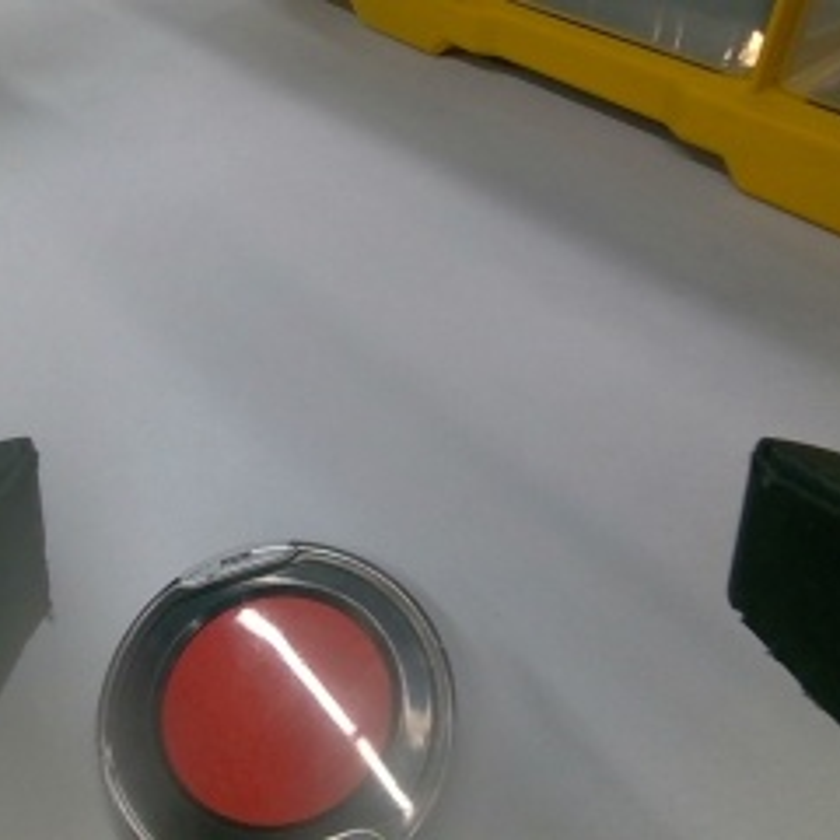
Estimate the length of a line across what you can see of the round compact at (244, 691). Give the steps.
True size ≈ 6.2 cm
Opposite edges: (106, 691), (449, 691)
Size in the image = 449 - 106 = 343 px
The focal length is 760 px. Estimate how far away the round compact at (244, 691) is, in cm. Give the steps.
Depth = focal length × true size / size in the image = 760 × 6.2 / 343 = 13.7 cm
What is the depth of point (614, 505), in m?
0.159
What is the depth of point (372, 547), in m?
0.158
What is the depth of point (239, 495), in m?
0.169
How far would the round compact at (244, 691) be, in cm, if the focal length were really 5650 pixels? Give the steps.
Depth = focal length × true size / size in the image = 5650 × 6.2 / 343 = 102.1 cm
